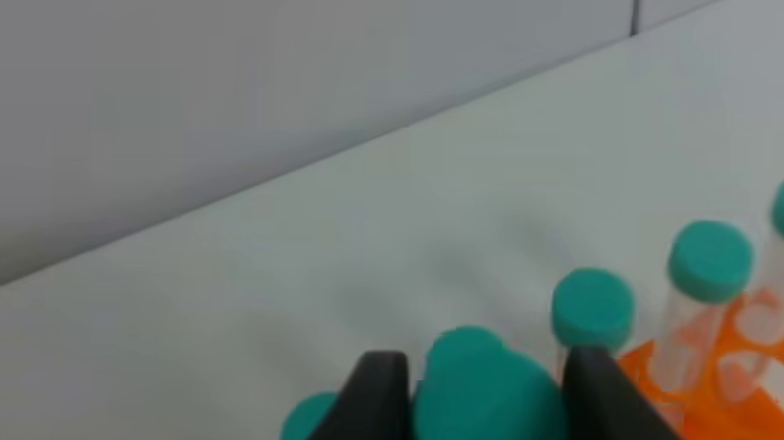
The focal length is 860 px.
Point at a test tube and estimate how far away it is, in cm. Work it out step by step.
Position in the image: (593, 305)
Opposite edges: (552, 326), (633, 319)
Span in pixels = √((633 − 552)² + (326 − 319)²) = 81 px
Actual span ≈ 1.9 cm
Depth = focal length × actual span ÷ span in pixels = 860 × 1.9 ÷ 81 = 20.2 cm
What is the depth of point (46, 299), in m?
0.363
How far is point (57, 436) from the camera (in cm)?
32.2
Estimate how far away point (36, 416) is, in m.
0.328
